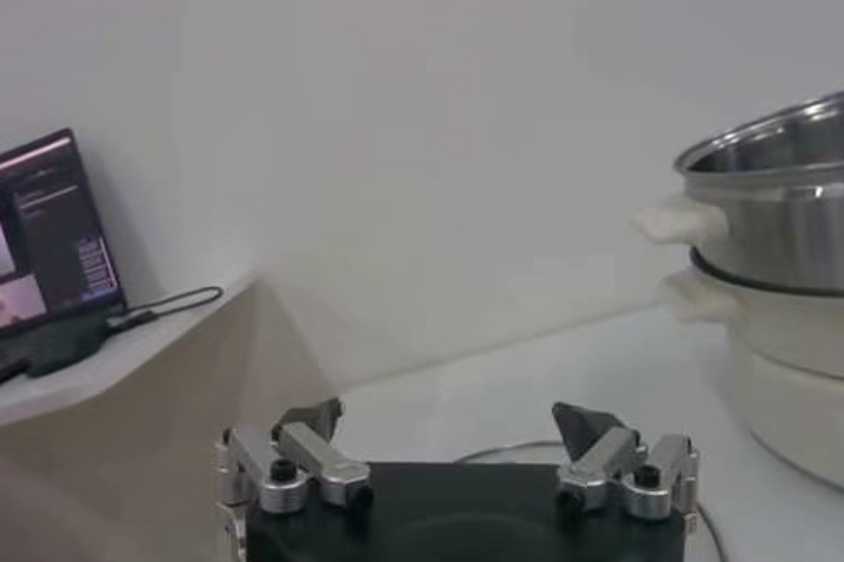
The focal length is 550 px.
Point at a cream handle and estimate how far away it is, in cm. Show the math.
Pixel: (685, 220)
Opposite edges: (633, 219), (727, 219)
Apparent span = 727 - 633 = 94 px
Actual span ≈ 6.6 cm
Distance = focal length * actual span / apparent span = 550 * 6.6 / 94 = 38.6 cm
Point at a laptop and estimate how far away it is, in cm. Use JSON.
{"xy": [2, 270], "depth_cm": 77.4}
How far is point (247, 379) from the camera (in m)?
0.83
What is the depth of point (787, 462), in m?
0.40
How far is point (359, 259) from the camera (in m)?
0.76
